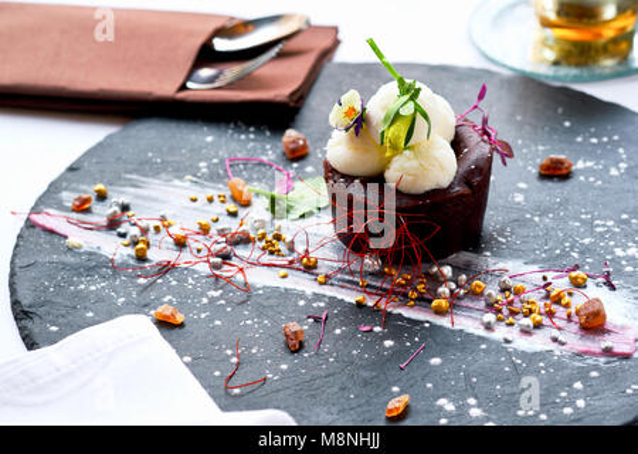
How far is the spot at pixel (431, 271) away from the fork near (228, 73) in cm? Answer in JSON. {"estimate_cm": 19.1}
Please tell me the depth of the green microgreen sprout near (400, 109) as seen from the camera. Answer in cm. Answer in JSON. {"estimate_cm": 54.4}
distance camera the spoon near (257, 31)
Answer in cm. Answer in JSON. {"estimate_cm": 72.7}
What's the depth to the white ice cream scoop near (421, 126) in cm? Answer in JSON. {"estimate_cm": 55.3}
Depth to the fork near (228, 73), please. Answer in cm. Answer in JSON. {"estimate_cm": 70.1}
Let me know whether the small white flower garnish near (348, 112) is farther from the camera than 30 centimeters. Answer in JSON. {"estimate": true}
